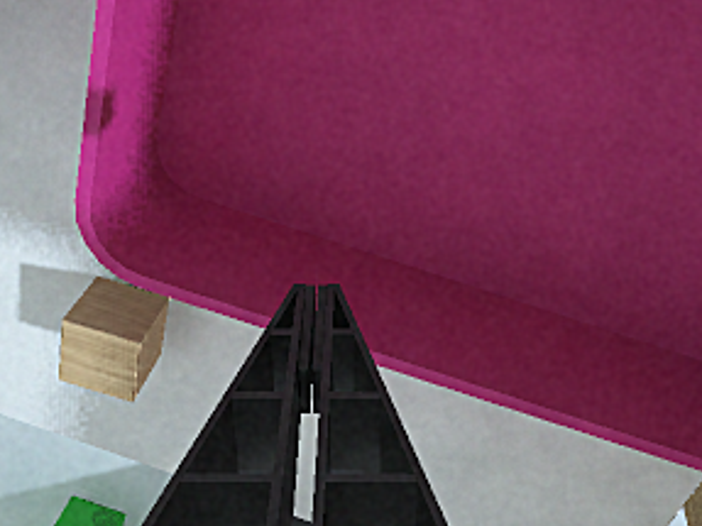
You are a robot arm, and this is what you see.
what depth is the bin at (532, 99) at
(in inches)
12.2 inches
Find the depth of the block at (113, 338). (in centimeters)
36.7 centimeters
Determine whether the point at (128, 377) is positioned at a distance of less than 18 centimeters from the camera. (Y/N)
N
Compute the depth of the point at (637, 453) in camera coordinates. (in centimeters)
40.4 centimeters
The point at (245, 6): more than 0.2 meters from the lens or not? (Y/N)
Y
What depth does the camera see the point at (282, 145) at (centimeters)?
33.9 centimeters
